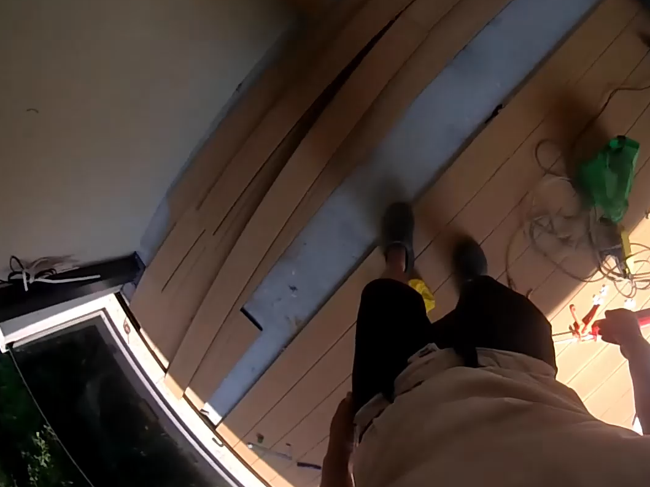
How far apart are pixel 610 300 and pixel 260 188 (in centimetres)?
153.2

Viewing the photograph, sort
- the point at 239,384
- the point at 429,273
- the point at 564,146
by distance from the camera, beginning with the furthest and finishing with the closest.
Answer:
the point at 239,384, the point at 429,273, the point at 564,146

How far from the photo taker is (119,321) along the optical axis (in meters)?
2.024

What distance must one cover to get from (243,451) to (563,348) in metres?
1.730

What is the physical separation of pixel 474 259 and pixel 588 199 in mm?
506

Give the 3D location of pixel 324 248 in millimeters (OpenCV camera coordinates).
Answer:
(-4, 22, 1609)

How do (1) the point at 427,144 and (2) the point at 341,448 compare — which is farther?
(1) the point at 427,144

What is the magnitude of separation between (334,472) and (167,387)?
5.763ft

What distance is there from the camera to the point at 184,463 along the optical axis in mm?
2435

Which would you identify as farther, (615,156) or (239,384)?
(239,384)

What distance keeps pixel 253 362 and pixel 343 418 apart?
1284 millimetres

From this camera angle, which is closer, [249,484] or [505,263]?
[505,263]

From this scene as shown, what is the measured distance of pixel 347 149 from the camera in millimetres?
1504

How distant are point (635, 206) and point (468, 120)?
764mm

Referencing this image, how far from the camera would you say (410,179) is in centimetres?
141.8

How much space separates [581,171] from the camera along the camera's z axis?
3.738 feet

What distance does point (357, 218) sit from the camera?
4.990 ft

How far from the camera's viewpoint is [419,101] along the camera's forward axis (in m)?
1.355

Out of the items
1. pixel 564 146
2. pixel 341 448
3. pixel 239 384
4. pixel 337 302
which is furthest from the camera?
pixel 239 384

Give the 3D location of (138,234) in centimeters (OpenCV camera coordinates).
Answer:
(-103.9, -3.3, 190.0)

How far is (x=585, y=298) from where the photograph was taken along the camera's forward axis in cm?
120.1

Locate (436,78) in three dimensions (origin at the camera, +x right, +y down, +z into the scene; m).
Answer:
(0.409, -0.642, 1.314)

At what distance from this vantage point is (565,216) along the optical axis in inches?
48.44
